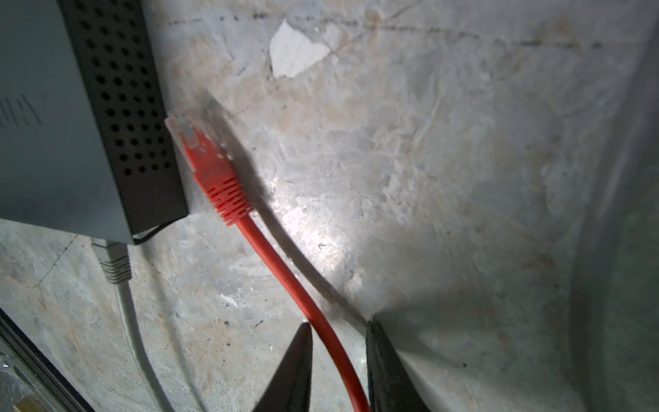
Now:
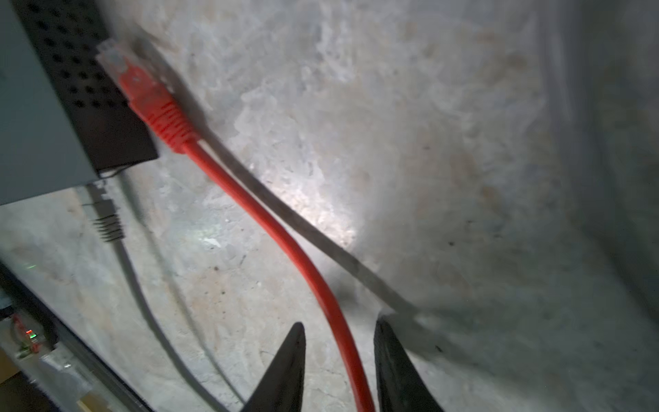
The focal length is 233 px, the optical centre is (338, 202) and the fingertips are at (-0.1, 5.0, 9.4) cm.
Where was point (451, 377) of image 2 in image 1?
out of view
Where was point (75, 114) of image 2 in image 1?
[123, 182]
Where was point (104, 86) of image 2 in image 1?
[153, 150]
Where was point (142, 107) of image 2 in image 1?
[204, 180]
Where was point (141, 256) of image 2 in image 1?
[139, 289]
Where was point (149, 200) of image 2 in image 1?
[165, 245]
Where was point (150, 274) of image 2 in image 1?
[144, 307]
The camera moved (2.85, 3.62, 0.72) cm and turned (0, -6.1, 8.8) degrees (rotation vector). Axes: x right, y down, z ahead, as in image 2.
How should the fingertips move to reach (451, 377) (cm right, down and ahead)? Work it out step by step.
In image 1: out of view, so can't triangulate
Estimated depth ≈ 8.9 cm
Right of the camera ≈ 4.3 cm
Down from the camera ≈ 6.3 cm
From the fingertips = (right, down, depth) - fingertips = (4.3, 6.3, 8.9) - (-0.1, 5.0, 9.4) = (4.4, 1.3, -0.5) cm
Between the fingers? maybe
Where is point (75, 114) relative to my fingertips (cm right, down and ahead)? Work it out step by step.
In image 1: (123, 182)
Lens distortion: small
With the camera's turn undone = (123, 182) rotated by (0, 6.1, -8.8) degrees = (164, 212)
Shift in y = 212 - 114 = 98 px
Pixels from centre = 212 - 202 = 10 px
Depth = (focal length × move down - pixels from centre × move ahead) / shift = (233 × 3.62 - 10 × 0.72) / 98 = (843.46 - 7.2) / 98 = 836.26 / 98 = 8.5 cm
Right of the camera ≈ -9.7 cm
Down from the camera ≈ -3.0 cm
From the fingertips = (right, down, depth) - fingertips = (-9.7, -3.0, 8.5) - (-0.1, 5.0, 9.4) = (-9.6, -8.0, -0.9) cm
Between the fingers? no
